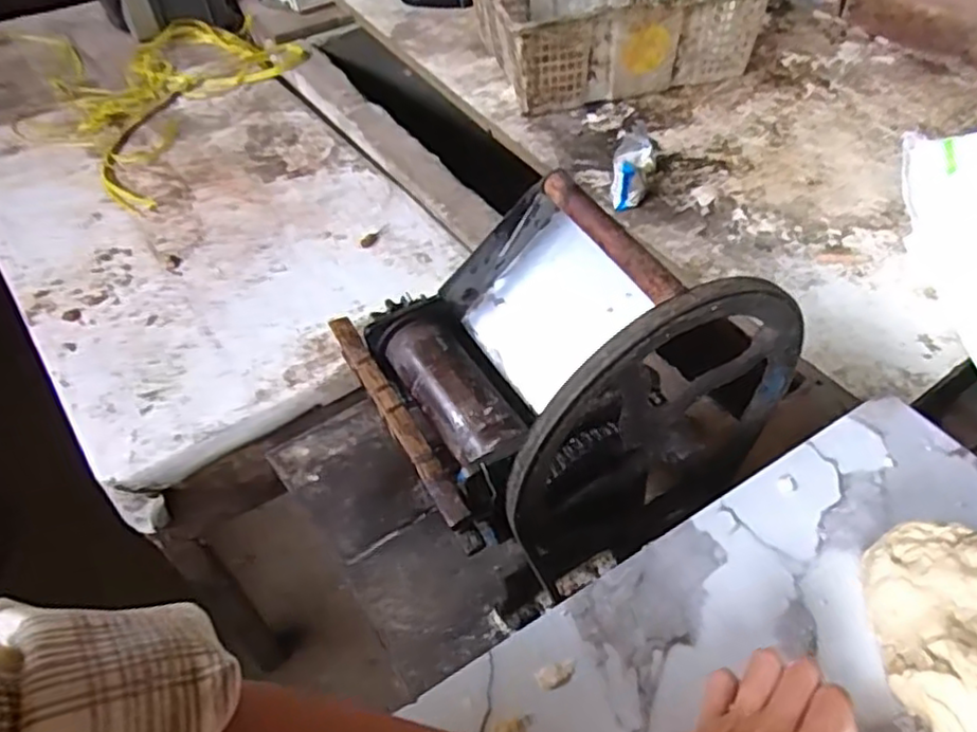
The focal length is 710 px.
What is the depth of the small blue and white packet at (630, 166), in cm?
106.3
